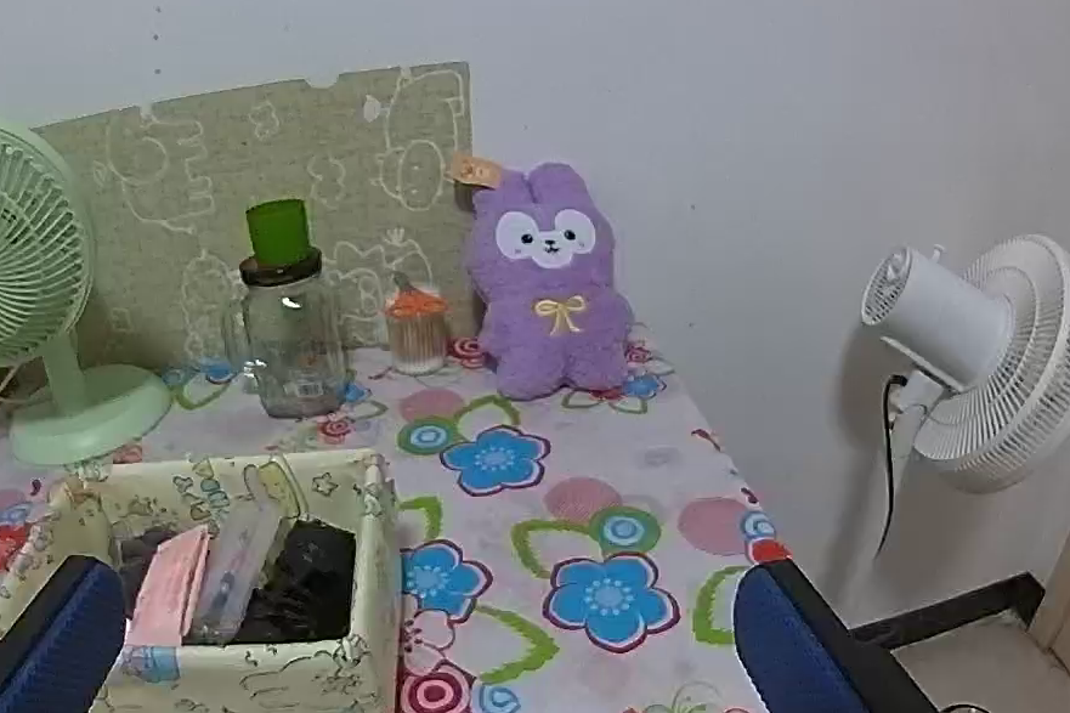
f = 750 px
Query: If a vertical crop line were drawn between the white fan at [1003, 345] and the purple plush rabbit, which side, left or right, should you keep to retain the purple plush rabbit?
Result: Left
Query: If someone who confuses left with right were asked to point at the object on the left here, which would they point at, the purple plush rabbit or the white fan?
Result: The white fan
